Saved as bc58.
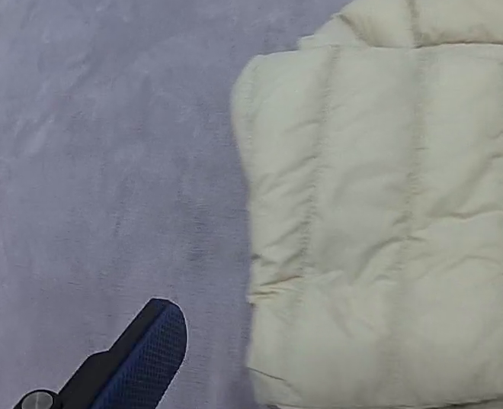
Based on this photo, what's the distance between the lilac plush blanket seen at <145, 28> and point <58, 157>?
11 centimetres.
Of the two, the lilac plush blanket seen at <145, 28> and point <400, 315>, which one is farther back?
The lilac plush blanket seen at <145, 28>.
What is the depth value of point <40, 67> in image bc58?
34 centimetres.
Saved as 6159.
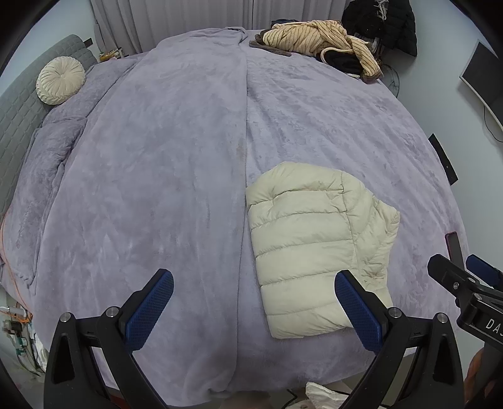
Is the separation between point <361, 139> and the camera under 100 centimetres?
Yes.
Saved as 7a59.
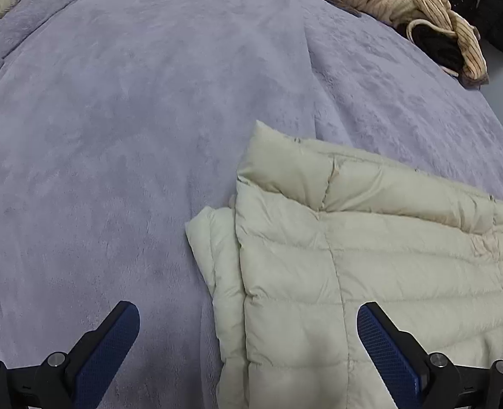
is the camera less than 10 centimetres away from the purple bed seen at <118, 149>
No.
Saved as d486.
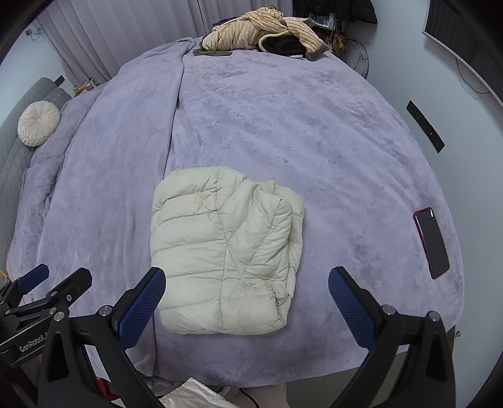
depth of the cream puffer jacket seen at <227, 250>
28 centimetres.
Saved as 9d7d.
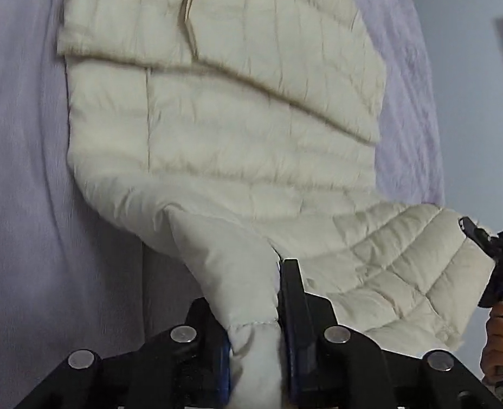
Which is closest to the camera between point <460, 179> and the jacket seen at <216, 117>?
The jacket seen at <216, 117>.
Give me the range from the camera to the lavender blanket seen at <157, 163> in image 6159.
41 centimetres.
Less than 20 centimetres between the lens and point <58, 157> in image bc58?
No.
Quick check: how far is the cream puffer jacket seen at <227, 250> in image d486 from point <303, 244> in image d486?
15 centimetres.
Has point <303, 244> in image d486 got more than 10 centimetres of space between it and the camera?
Yes.
